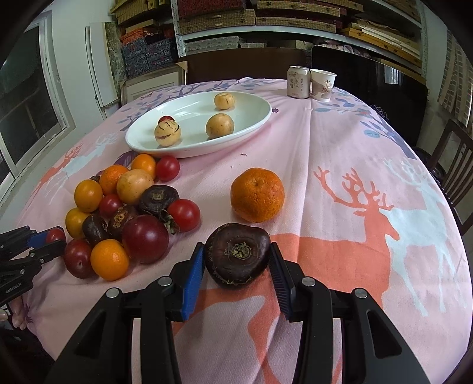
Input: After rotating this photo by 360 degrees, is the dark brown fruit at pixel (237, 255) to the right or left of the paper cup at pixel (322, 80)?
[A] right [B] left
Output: B
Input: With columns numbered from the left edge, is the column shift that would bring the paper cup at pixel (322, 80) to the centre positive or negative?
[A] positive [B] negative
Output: B
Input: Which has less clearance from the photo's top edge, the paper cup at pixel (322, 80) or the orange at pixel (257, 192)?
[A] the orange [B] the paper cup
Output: B
